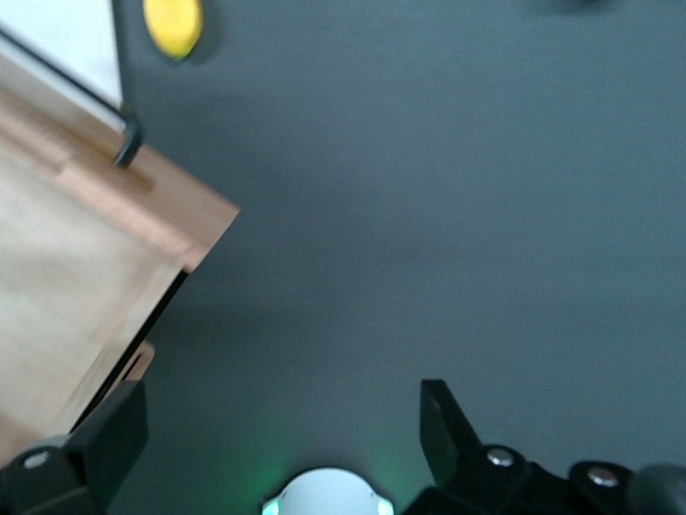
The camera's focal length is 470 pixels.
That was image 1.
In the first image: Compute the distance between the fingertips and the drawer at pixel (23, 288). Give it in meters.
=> 0.240 meters
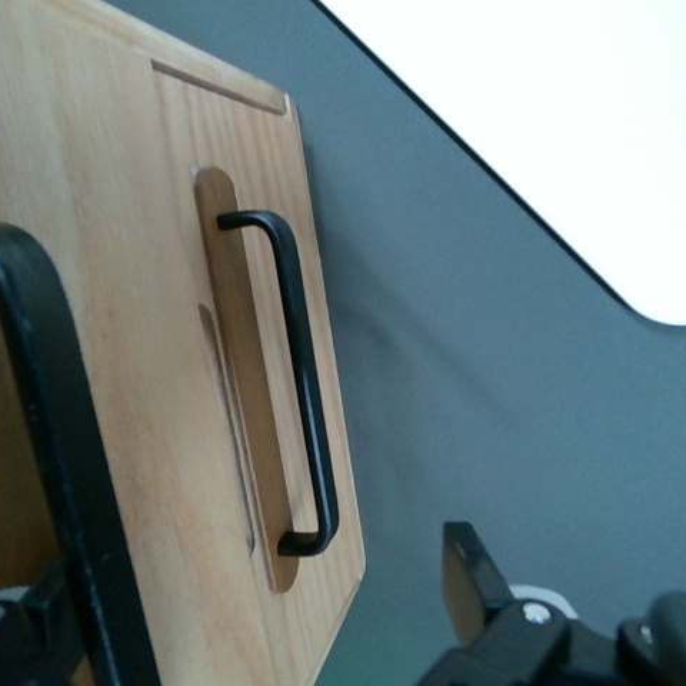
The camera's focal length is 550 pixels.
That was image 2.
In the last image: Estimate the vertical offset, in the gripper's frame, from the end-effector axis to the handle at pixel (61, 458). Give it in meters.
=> 0.037 meters up
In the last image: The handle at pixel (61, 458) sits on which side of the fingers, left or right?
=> left
